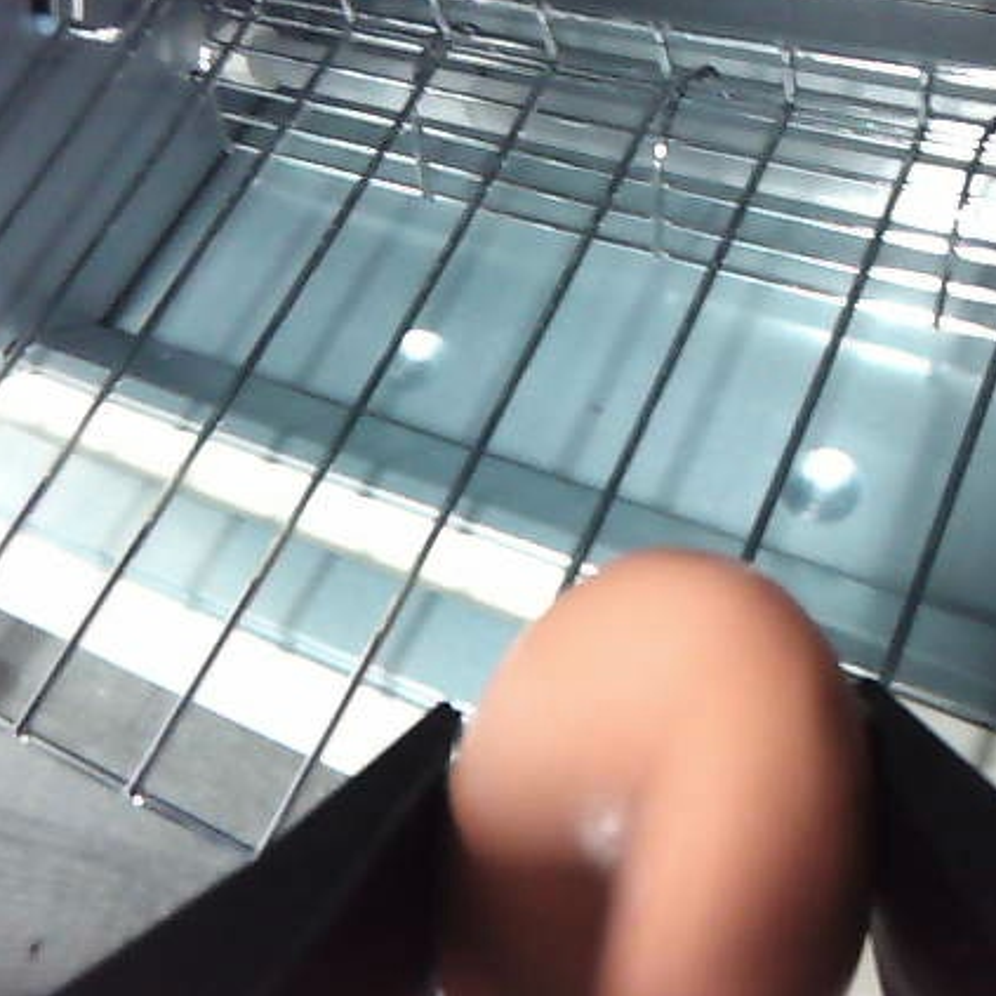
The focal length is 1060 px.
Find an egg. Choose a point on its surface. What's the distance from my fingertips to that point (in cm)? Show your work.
Where the fingertips would meet: pixel (658, 724), depth ≈ 12.3 cm
Egg: pixel (660, 778), depth ≈ 8.9 cm
Forward = object depth - fingertip depth = 8.9 - 12.3 = -3.4 cm
Right of the fingertips ≈ 0.0 cm
Down from the fingertips ≈ -0.4 cm
Straight-line distance = √(forward² + right² + down²) = √((-3.4)² + 0.0² + (-0.4)²) = 3.4 cm
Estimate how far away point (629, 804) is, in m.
0.088
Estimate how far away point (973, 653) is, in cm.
19.1
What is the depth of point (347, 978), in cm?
8.2
